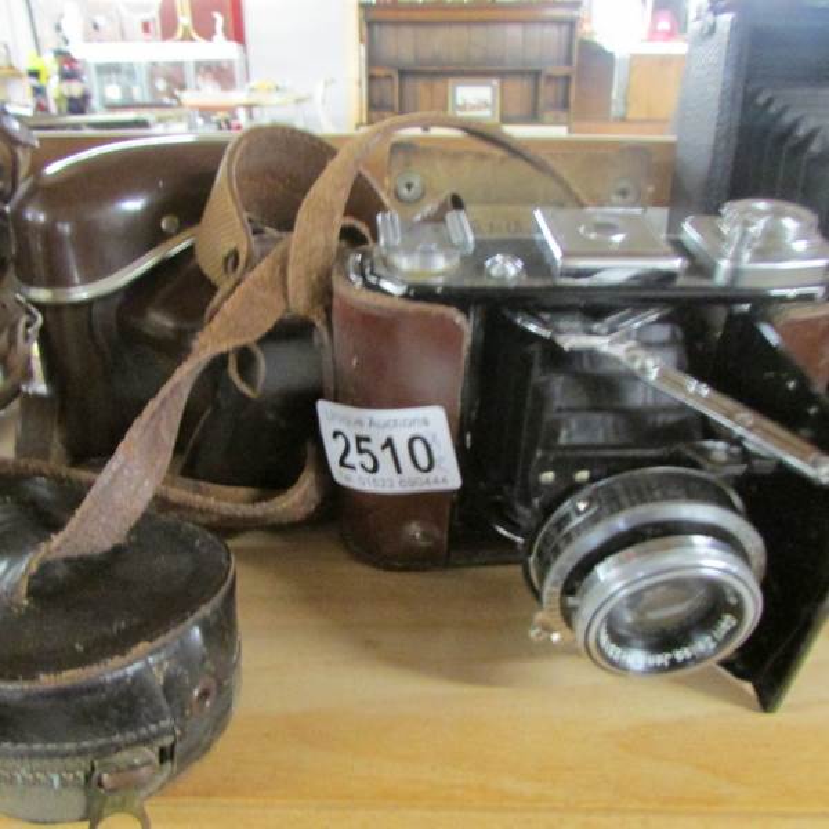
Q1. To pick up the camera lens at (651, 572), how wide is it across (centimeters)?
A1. 5.3

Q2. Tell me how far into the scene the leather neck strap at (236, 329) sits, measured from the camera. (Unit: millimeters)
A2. 329

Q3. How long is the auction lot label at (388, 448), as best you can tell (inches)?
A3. 1.4

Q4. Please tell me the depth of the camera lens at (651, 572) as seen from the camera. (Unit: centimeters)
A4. 29.1

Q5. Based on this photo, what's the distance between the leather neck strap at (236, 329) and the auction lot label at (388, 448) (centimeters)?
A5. 5.0

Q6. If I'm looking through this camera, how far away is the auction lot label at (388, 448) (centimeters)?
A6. 33.4

